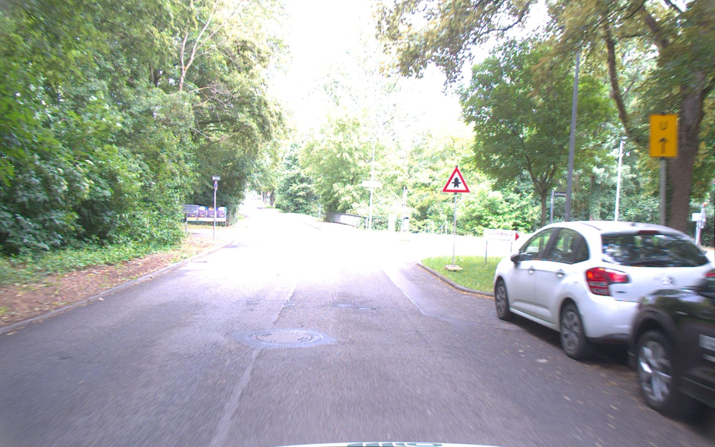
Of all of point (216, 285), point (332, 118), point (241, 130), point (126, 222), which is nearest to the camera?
point (216, 285)

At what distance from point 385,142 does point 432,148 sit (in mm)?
7908

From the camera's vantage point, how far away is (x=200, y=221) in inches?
1694

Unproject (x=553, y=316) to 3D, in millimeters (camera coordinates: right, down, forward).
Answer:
(2349, 1140, 7431)

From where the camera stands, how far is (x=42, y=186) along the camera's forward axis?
12834mm

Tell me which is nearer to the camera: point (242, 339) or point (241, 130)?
point (242, 339)

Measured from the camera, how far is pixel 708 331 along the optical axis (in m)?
4.36

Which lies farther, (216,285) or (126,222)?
(126,222)

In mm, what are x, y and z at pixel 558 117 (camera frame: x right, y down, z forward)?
(6579, -3303, 20329)

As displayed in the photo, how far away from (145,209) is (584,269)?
595 inches

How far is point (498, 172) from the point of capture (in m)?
22.2

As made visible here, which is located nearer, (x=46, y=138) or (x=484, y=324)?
(x=484, y=324)

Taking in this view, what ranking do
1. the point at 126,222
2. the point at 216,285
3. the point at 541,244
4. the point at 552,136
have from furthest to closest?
1. the point at 552,136
2. the point at 126,222
3. the point at 216,285
4. the point at 541,244

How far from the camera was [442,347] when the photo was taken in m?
7.19

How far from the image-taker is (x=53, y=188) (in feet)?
48.6

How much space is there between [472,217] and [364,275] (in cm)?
3197

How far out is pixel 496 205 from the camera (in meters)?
44.0

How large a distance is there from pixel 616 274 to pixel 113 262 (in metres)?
12.1

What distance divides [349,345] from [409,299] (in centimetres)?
433

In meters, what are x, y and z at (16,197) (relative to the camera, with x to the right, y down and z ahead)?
(-7.22, -0.45, 12.51)

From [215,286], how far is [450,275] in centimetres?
618

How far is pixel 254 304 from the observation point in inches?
399

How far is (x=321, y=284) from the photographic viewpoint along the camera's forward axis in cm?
1327
